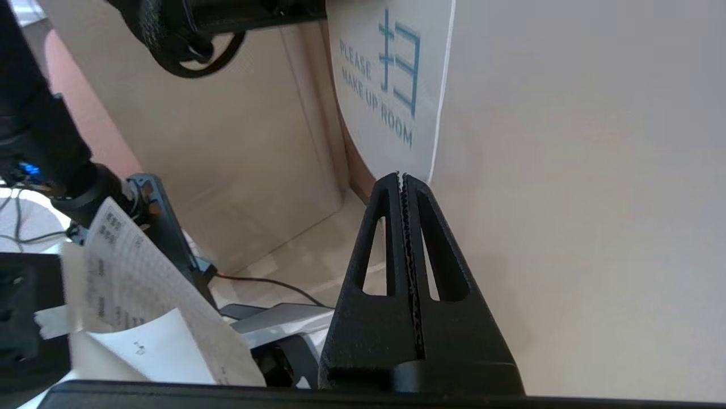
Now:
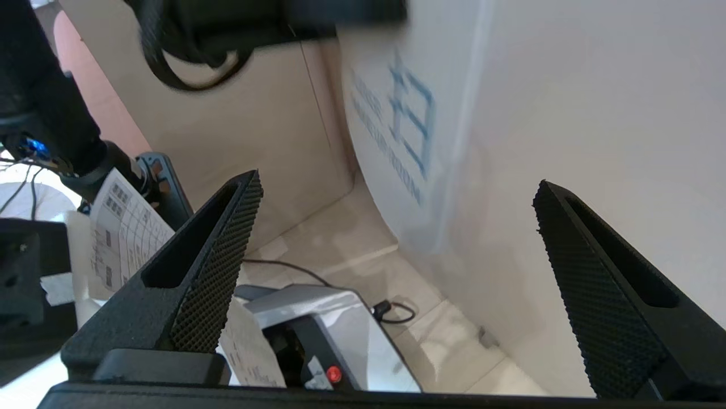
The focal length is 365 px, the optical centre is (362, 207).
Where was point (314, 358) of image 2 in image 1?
[303, 378]
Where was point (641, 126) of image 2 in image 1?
[614, 157]
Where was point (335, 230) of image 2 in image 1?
[325, 248]
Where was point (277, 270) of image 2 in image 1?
[266, 288]
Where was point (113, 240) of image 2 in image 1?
[105, 269]
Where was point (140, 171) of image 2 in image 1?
[130, 193]
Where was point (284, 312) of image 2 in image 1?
[273, 332]
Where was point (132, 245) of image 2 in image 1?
[124, 273]
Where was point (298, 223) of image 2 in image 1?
[287, 240]
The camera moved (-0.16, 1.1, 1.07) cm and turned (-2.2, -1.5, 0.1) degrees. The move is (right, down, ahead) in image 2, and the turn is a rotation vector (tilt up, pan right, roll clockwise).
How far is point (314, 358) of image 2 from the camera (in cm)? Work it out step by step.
Same point in image 1: (303, 378)
Lens distortion: small
With the camera's turn undone = (303, 378) rotated by (2.2, 1.5, -0.1) degrees = (314, 361)
Parallax in y = 361 - 358 = 3 px, too small to triangulate
Depth by eye ~ 68.5 cm
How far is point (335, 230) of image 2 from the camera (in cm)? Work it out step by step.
Same point in image 1: (325, 248)
Lens distortion: small
With the camera's turn undone = (325, 248) rotated by (2.2, 1.5, -0.1) degrees = (335, 234)
Parallax in y = 234 - 230 = 4 px, too small to triangulate
Depth by eye ~ 112.5 cm
